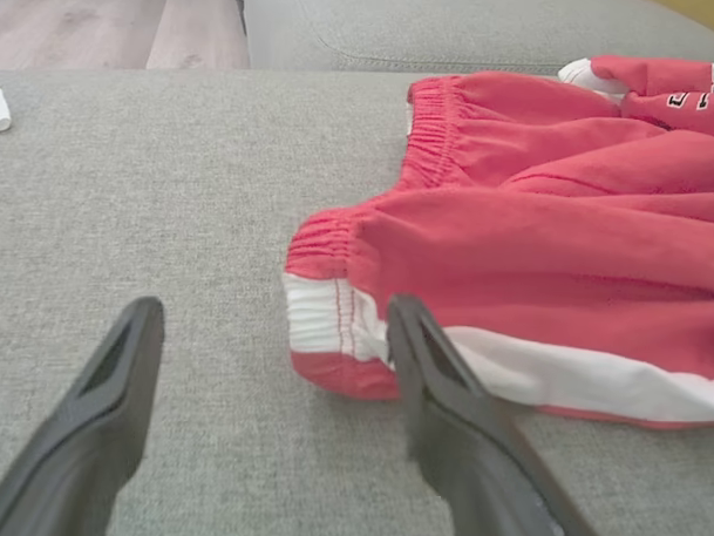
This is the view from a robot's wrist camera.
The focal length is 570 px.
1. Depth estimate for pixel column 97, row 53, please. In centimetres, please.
147.0 centimetres from the camera.
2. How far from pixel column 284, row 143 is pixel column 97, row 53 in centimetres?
Close to 145.4 centimetres.
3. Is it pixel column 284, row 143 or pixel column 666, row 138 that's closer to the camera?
Pixel column 666, row 138 sits closer.
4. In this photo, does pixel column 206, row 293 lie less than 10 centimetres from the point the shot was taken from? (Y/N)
N
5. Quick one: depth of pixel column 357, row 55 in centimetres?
59.9 centimetres or so.
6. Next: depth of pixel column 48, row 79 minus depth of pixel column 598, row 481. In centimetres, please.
Roughly 17.2 centimetres farther from the camera.
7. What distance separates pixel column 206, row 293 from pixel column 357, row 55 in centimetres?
That's roughly 46.8 centimetres.
